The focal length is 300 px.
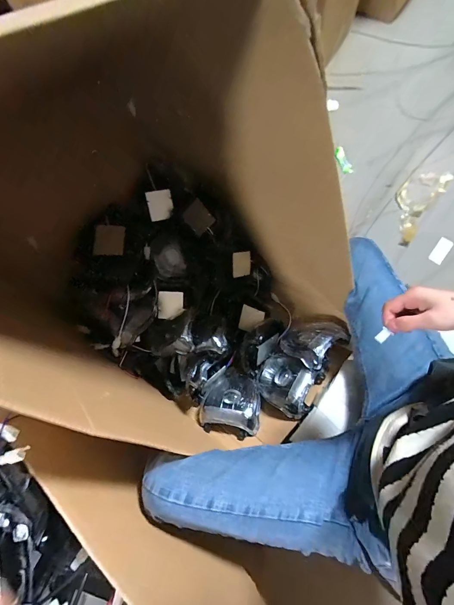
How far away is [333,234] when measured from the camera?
1.811 feet

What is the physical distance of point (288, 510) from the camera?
0.413 metres

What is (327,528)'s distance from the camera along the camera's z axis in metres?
0.414

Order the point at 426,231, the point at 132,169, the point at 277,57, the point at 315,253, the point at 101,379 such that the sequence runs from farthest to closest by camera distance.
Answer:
1. the point at 426,231
2. the point at 132,169
3. the point at 315,253
4. the point at 101,379
5. the point at 277,57

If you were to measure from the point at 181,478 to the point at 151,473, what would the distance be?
4.8 cm

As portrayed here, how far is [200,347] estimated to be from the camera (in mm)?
636

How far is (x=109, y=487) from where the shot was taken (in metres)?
0.426

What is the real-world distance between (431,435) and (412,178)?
100.5cm

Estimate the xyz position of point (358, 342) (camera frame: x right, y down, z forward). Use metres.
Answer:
(0.251, 0.076, 0.566)

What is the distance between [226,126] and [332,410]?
580mm

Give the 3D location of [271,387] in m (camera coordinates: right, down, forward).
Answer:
(0.098, 0.185, 0.648)

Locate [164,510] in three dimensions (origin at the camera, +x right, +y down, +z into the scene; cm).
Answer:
(-8.5, 28.4, 40.4)

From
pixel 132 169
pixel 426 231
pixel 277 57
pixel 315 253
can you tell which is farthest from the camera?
pixel 426 231

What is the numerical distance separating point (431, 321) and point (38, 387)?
0.449m

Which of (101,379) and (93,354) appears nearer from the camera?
(101,379)

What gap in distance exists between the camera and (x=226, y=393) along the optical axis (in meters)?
0.672

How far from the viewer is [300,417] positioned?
0.609 metres

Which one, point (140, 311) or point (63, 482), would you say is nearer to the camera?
point (63, 482)

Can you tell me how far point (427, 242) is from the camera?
3.183ft

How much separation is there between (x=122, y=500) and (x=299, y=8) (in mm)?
619

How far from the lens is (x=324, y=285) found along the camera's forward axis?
0.666m

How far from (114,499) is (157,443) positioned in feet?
0.356
